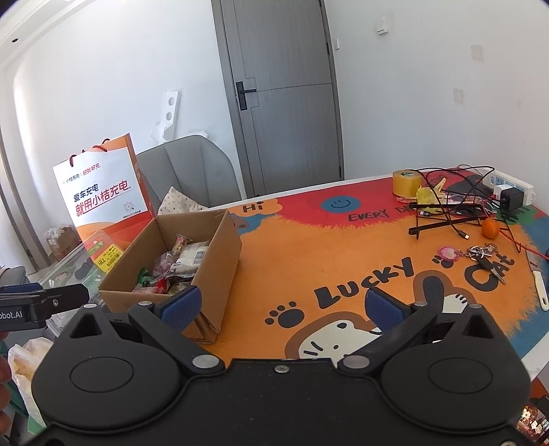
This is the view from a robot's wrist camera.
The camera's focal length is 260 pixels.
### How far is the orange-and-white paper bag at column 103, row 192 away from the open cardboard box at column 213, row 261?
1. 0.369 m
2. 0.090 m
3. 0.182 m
1. 0.369 m

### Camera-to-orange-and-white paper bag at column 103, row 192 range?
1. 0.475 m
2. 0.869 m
1. 0.475 m

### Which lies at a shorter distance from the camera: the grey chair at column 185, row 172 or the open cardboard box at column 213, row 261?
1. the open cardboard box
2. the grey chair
1. the open cardboard box

